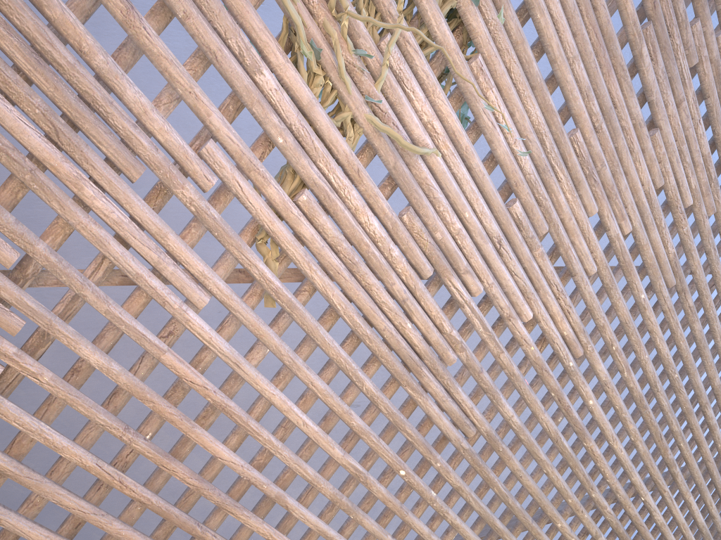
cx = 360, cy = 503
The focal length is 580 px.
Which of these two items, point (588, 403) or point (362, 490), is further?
point (362, 490)

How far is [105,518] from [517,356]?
263 cm

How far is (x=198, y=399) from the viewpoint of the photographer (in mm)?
2536

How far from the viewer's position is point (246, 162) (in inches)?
39.8

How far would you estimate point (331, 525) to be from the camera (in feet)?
10.0

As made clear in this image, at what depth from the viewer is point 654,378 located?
185 centimetres

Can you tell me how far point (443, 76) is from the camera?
4.19 ft

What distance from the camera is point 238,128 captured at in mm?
2243

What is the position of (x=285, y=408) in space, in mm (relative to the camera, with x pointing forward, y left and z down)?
(1203, 156, -196)

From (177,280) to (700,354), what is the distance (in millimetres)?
1767

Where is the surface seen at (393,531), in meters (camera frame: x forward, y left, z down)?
(3.24, -0.18, 0.16)

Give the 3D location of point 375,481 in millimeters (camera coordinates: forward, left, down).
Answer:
(1395, -36, -51)

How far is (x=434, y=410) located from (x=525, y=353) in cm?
33

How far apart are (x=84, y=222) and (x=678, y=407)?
196 cm

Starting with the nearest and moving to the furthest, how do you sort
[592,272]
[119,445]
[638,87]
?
1. [592,272]
2. [119,445]
3. [638,87]

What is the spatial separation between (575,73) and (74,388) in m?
1.29

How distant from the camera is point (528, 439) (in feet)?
5.34

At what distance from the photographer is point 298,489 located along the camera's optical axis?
2.90m

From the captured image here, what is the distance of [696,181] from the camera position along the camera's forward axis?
164 centimetres

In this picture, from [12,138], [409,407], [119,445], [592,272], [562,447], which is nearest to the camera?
[409,407]

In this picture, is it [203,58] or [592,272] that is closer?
[203,58]

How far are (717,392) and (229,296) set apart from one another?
1.84m

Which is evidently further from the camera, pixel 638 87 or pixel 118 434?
pixel 638 87
